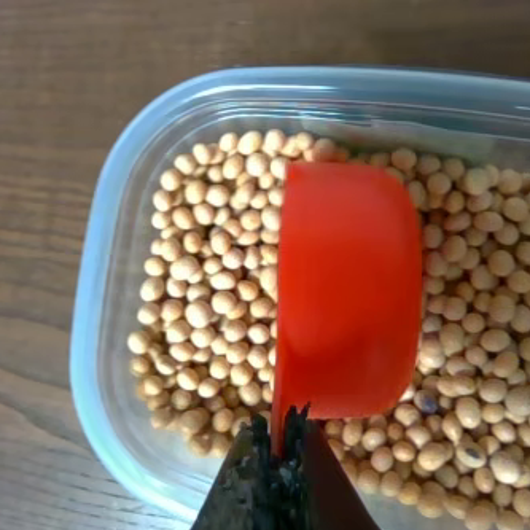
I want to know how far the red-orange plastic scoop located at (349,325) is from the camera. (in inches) 4.1 in
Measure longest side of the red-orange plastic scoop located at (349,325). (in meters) 0.057 m
